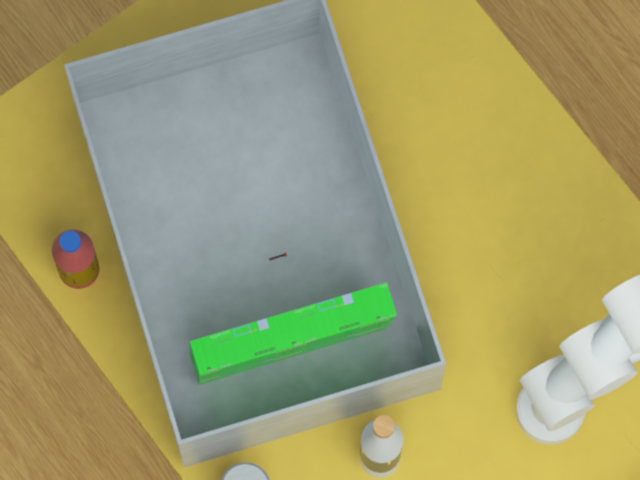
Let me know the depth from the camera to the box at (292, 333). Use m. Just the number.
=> 3.79
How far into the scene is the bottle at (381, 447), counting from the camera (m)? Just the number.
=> 3.78
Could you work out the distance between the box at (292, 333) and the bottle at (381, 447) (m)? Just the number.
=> 0.21
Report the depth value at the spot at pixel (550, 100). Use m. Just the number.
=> 4.10
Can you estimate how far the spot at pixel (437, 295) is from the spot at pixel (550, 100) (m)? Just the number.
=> 0.36
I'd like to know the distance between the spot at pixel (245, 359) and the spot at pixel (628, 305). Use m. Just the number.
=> 0.57
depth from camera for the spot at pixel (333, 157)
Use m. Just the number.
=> 4.07
